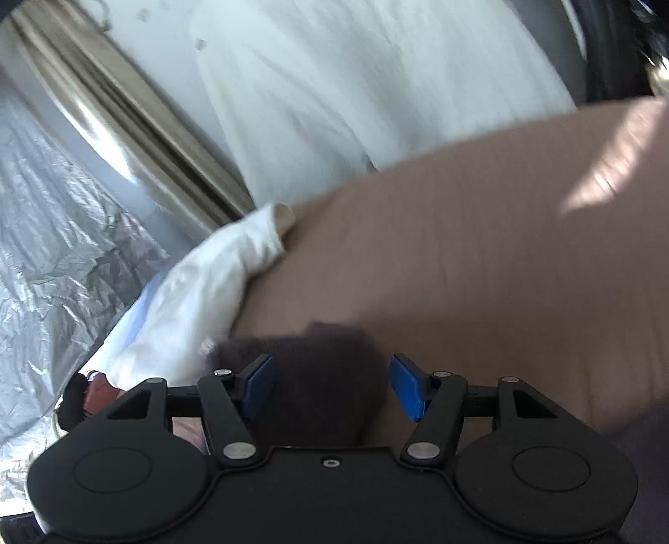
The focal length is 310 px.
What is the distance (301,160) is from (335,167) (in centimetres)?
9.3

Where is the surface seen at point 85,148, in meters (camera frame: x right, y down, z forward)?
(-0.900, -0.514, 0.786)

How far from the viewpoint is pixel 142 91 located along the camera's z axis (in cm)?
87.2

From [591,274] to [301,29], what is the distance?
0.67 meters

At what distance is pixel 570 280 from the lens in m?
0.19

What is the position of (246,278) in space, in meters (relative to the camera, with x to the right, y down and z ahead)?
(-0.129, -0.015, 0.471)

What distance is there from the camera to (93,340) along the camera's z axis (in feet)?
2.44

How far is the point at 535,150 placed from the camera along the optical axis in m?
0.29

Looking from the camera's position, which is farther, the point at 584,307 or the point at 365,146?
the point at 365,146

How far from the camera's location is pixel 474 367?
20.8 centimetres

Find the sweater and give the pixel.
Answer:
(323,376)

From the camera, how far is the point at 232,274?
0.45m

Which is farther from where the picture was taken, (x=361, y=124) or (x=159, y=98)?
(x=159, y=98)

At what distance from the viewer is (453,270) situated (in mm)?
274

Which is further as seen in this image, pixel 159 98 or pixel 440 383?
pixel 159 98

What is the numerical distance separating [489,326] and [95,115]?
4.124ft

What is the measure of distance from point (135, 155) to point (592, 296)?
4.022 feet

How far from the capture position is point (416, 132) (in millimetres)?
587
